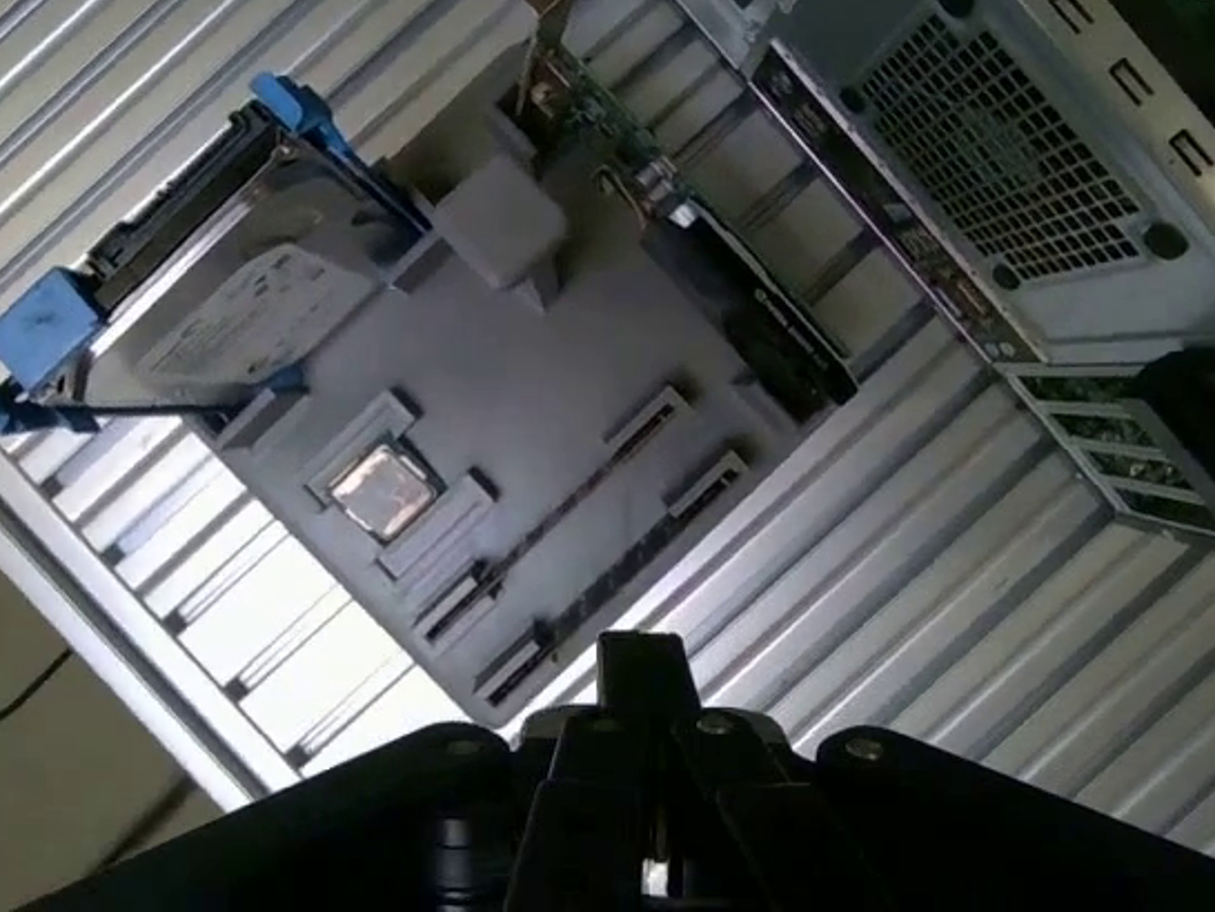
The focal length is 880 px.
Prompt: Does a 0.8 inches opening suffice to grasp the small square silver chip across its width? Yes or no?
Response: no

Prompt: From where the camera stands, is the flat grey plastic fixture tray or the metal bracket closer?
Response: Should be the metal bracket.

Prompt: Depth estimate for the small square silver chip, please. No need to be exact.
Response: 14 inches, roughly.

